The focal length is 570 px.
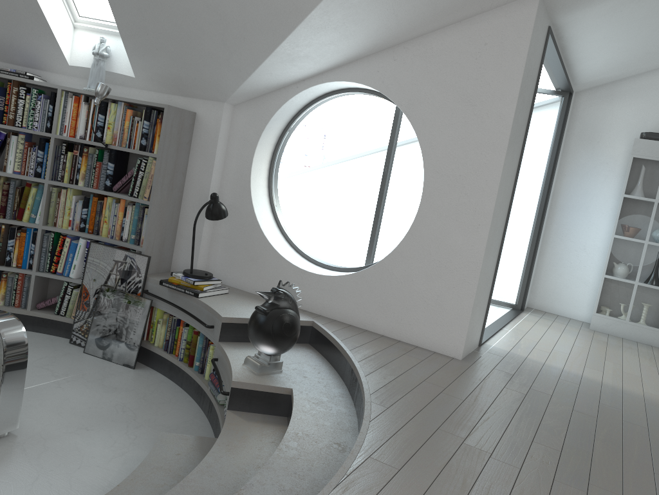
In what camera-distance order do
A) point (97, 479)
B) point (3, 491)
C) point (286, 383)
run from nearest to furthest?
1. point (3, 491)
2. point (97, 479)
3. point (286, 383)

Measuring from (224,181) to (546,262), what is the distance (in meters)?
3.81

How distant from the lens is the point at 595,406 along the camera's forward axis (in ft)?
11.3

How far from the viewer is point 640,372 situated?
4486mm

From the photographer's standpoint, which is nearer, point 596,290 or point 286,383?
point 286,383

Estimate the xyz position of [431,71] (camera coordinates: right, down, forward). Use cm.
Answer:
(71, -110, 397)

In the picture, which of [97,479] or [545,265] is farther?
[545,265]

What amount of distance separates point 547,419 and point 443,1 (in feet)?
8.25

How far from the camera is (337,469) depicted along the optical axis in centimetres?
247

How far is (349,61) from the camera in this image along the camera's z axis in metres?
4.22

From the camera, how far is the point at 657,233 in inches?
980

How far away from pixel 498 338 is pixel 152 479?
119 inches

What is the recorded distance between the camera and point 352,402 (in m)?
3.24

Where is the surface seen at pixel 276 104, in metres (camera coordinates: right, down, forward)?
(-0.42, -1.00, 4.55)

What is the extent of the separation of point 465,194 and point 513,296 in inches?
979

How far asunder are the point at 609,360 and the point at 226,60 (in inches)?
151

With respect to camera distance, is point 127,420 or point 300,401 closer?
point 300,401

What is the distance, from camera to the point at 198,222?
4.74 meters

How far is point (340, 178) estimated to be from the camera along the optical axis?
24.8 meters

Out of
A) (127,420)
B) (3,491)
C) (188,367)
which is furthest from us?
(188,367)

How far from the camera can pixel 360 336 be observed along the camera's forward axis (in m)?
3.98

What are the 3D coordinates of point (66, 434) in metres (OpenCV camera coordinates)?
(-1.53, 1.18, 3.32)

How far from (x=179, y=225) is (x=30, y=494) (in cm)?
248
